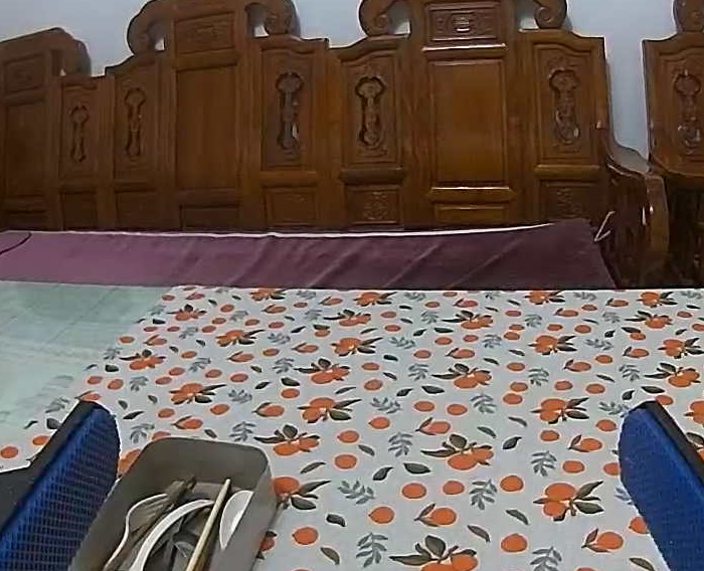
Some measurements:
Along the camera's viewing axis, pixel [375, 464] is 57.3 centimeters out.
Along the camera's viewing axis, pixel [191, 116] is 165.1 centimeters out.
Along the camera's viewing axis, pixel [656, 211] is 87.7 centimeters out.
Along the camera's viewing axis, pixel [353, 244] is 145.2 centimeters out.
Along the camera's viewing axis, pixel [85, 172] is 176.7 centimeters out.
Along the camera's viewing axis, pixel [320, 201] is 158.9 centimeters out.
